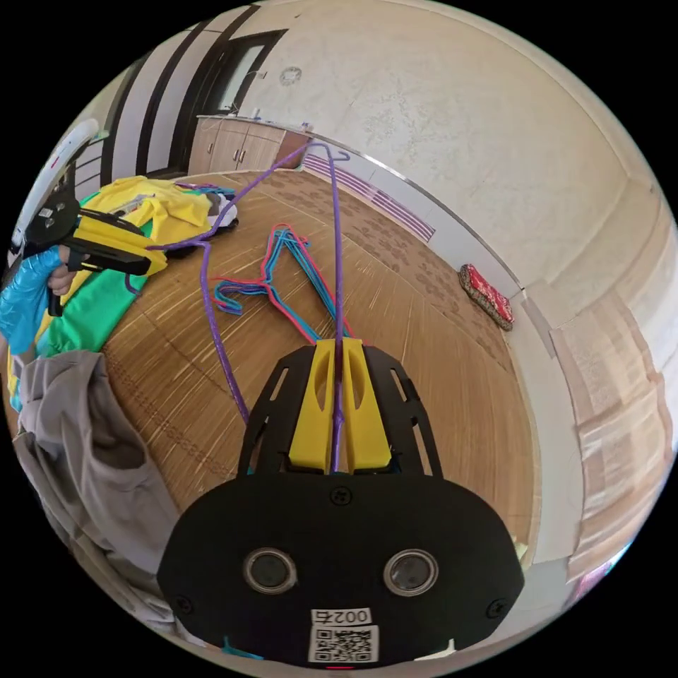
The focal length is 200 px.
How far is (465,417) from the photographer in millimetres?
519

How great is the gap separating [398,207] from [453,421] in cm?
172.4

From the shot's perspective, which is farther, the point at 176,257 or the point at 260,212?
the point at 260,212

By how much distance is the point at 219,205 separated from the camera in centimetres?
45.6

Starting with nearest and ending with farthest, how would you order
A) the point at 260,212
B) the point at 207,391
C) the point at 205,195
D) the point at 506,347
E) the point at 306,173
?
1. the point at 207,391
2. the point at 205,195
3. the point at 260,212
4. the point at 506,347
5. the point at 306,173

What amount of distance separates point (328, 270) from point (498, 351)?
1170 mm

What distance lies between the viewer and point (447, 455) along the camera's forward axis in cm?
40.3

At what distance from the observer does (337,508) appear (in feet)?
0.137

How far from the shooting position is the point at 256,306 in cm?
39.0

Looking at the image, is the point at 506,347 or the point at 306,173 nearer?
the point at 506,347

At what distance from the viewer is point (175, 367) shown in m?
0.247

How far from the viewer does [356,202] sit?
138.6 cm

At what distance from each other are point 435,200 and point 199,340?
1922 mm

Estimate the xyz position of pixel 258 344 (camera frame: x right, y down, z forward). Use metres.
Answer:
(-0.152, 0.004, 0.348)

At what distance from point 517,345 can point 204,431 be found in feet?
6.567

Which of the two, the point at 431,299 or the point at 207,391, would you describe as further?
the point at 431,299

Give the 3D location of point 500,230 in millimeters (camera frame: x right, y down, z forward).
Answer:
(1430, -1000, 1260)

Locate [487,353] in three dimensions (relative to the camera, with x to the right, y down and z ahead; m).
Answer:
(0.795, 0.061, 0.901)

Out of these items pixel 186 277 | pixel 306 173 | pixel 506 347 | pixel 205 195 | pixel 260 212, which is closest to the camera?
pixel 186 277

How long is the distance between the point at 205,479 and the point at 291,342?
0.282 meters

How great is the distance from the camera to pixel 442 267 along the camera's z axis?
1.412 m

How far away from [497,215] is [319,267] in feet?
5.849

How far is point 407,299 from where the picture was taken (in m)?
0.744
